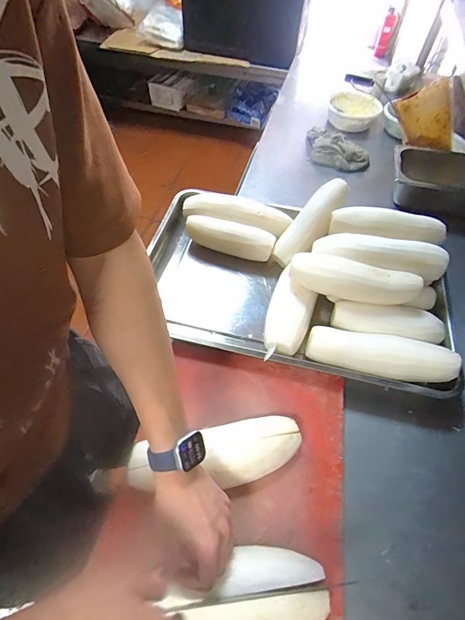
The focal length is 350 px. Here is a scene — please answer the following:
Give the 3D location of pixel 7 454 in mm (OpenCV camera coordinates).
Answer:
(-180, 116, 277)

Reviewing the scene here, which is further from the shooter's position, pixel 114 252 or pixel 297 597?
pixel 297 597

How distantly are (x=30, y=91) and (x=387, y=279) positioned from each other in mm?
546

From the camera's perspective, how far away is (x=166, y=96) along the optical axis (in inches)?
92.84

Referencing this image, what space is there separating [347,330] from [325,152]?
0.603 metres

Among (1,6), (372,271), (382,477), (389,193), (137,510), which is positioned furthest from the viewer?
(389,193)

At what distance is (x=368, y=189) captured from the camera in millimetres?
1043

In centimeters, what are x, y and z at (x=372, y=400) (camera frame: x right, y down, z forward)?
(24.1, 15.5, 59.5)

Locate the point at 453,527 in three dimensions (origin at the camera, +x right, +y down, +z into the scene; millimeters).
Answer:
(301, 296, 471)

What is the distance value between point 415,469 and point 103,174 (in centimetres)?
55.8

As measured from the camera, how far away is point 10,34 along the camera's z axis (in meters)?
0.183

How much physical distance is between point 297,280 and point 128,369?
362mm

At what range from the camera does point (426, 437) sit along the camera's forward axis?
532mm

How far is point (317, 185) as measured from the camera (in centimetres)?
102.7

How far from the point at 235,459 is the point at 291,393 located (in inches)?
5.67

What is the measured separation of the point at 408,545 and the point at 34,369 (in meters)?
0.506

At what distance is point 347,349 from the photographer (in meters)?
0.571

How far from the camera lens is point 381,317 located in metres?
0.580

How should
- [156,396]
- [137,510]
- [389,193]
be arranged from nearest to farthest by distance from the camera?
[156,396]
[137,510]
[389,193]

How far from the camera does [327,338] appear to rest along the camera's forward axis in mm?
575

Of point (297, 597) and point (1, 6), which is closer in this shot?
point (1, 6)

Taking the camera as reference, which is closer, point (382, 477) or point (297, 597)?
point (297, 597)

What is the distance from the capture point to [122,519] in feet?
1.430
